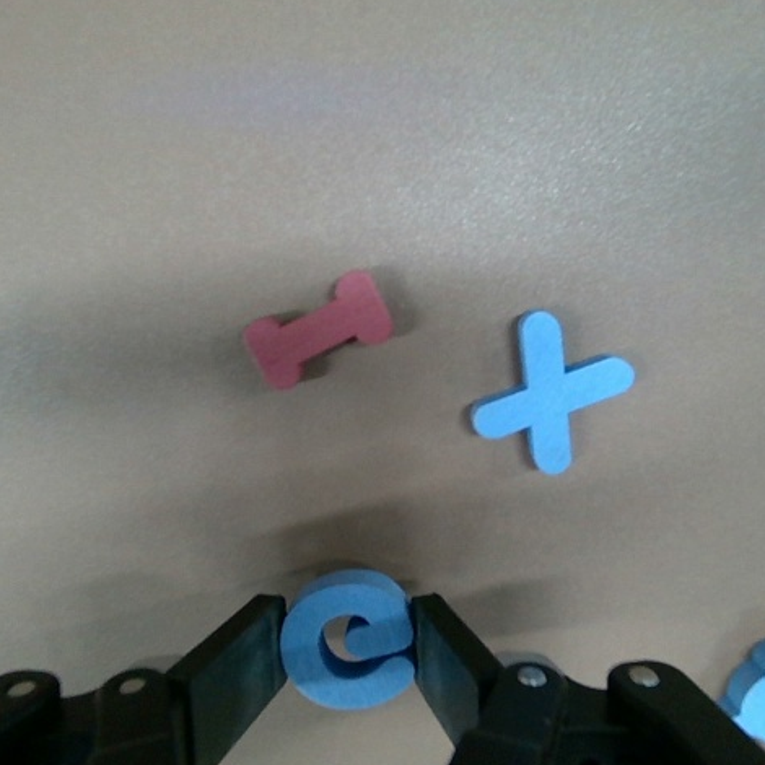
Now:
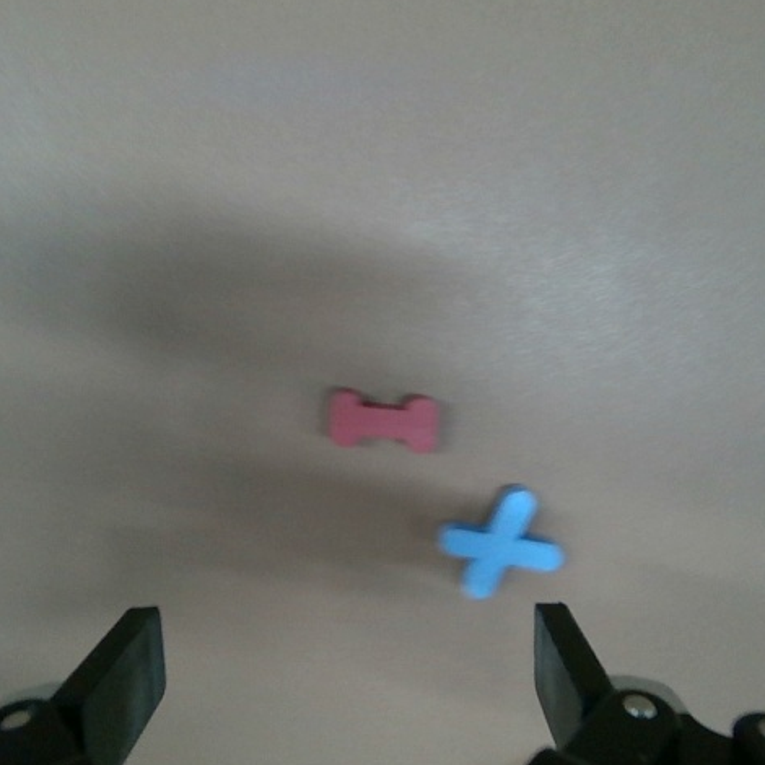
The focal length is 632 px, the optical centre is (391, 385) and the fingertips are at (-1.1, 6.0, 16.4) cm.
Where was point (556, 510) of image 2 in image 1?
[589, 314]
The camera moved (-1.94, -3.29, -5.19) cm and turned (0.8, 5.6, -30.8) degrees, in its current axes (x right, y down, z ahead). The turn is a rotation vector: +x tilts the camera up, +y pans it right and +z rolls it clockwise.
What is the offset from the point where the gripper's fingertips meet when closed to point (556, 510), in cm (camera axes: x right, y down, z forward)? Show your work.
Same point in image 1: (589, 314)
Lens distortion: small
With the camera's turn undone = (589, 314) rotated by (-0.8, -5.6, 30.8) degrees = (531, 417)
Parallax in y = 417 - 510 = -93 px
Pixels from centre = 417 - 385 = 32 px
Depth = (focal length · move down - pixels from centre · move ahead) / parallax = (632 · (-3.29) - 32 · (-5.19)) / (-93) = (-2079.28 - (-166.08)) / (-93) = -1913.2 / (-93) = 20.6 cm
Right of the camera = (x - centre x) · depth / focal length = (556 - 391) · 20.6 / 632 = 5.4 cm
Down from the camera = (y - centre y) · depth / focal length = (510 - 385) · 20.6 / 632 = 4.1 cm
Offset = (right, down, depth) - fingertips = (5.4, 4.1, 20.6) - (-1.1, 6.0, 16.4) = (6.5, -1.9, 4.2) cm
Between the fingers? no
